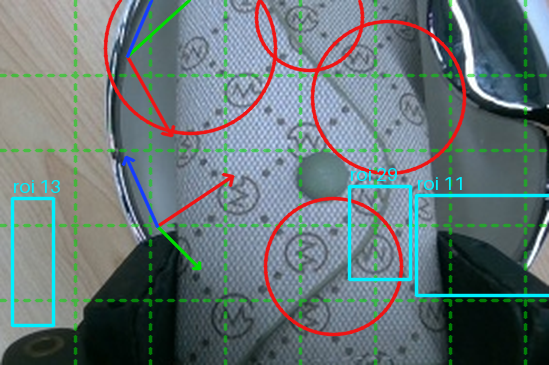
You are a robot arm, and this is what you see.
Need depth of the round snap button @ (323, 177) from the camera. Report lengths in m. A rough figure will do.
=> 0.08
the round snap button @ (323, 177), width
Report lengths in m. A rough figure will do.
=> 0.01
